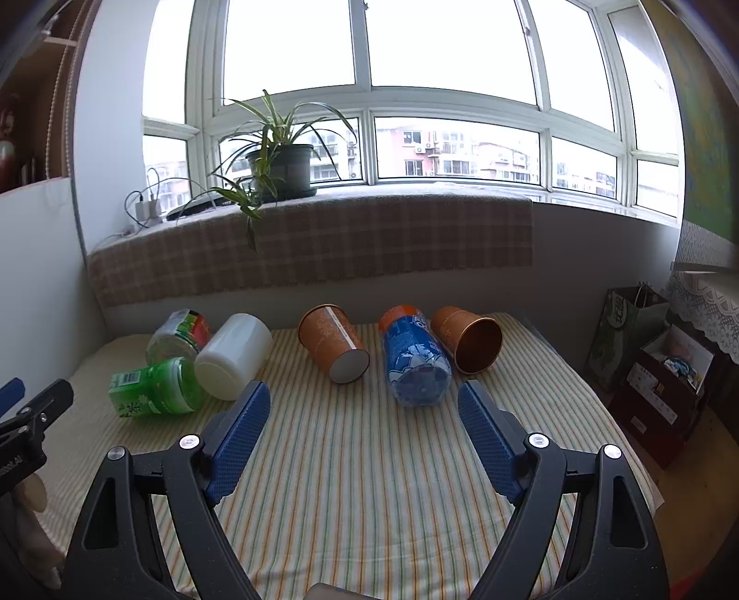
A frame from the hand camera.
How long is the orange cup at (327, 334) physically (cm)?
approx. 10.4 centimeters

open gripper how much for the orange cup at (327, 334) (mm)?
approx. 57 millimeters

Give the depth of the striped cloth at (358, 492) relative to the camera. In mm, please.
approx. 202 millimeters

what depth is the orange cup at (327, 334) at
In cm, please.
approx. 32.8 centimeters

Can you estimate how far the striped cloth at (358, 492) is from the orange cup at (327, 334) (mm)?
approx. 181 millimeters

